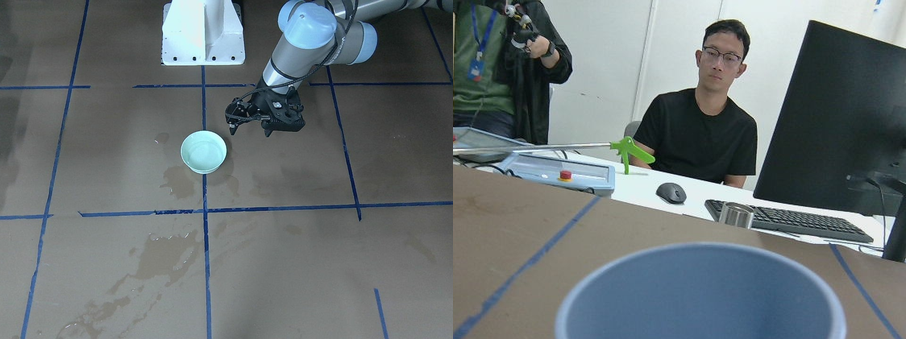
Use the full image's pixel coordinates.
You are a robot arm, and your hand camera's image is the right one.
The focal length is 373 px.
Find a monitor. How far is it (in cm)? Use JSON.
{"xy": [854, 120], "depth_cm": 67.3}
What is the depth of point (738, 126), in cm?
146.8
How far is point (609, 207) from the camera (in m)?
0.603
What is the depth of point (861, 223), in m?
1.146
